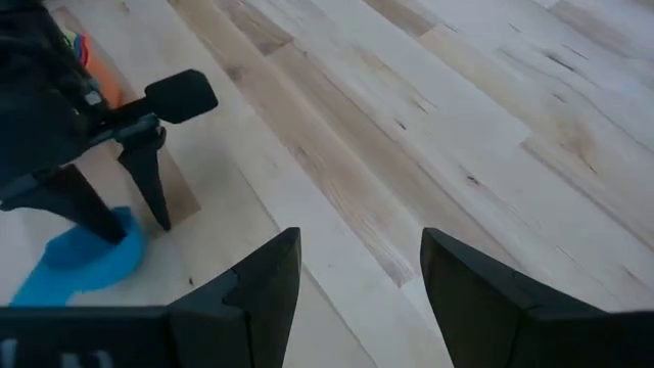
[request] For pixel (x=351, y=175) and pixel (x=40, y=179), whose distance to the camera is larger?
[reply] Pixel (x=351, y=175), I'd say.
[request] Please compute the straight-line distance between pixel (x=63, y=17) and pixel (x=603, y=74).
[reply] 608 millimetres or so.
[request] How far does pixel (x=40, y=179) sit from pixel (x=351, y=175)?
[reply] Best guess: 211 millimetres.
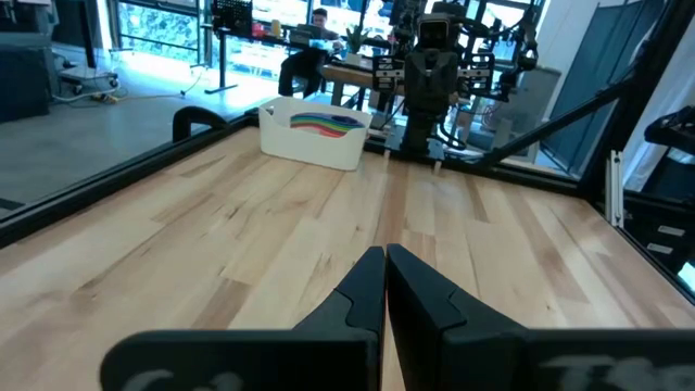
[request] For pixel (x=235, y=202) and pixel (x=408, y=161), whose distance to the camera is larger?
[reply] Pixel (x=408, y=161), I'd say.
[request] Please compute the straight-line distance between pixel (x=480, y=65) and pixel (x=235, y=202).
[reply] 435 millimetres or so.
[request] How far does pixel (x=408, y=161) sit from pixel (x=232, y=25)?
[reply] Best guess: 3806 millimetres.
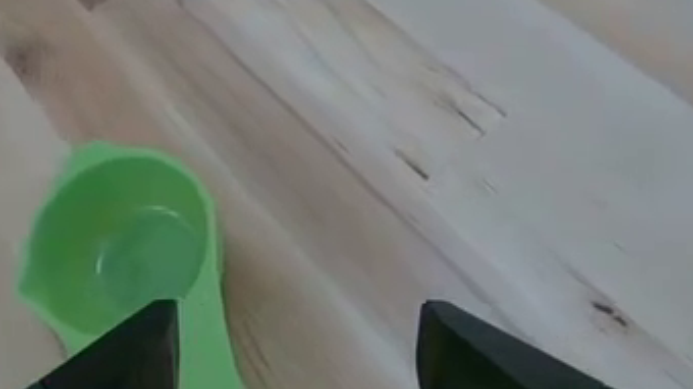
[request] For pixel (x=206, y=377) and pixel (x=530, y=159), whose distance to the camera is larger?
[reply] Pixel (x=530, y=159), I'd say.
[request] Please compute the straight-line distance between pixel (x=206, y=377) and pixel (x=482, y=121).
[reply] 135 millimetres or so.
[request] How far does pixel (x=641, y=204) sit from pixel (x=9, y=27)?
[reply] Best guess: 273 millimetres.
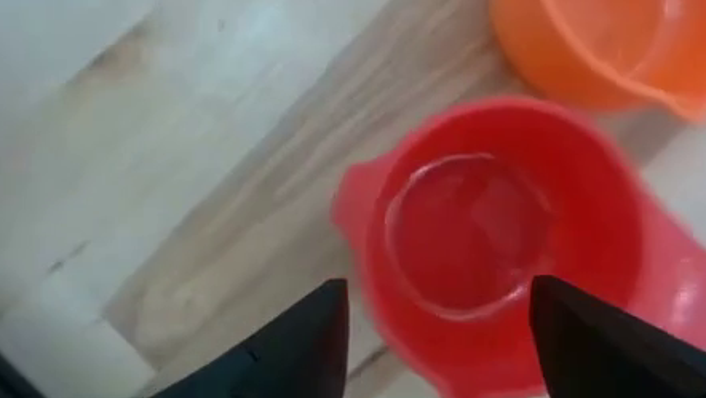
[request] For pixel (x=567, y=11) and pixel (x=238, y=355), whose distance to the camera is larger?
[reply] Pixel (x=567, y=11), I'd say.
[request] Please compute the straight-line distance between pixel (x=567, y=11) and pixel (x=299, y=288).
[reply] 138 millimetres or so.
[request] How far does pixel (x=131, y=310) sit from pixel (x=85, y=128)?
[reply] Best guess: 62 millimetres.
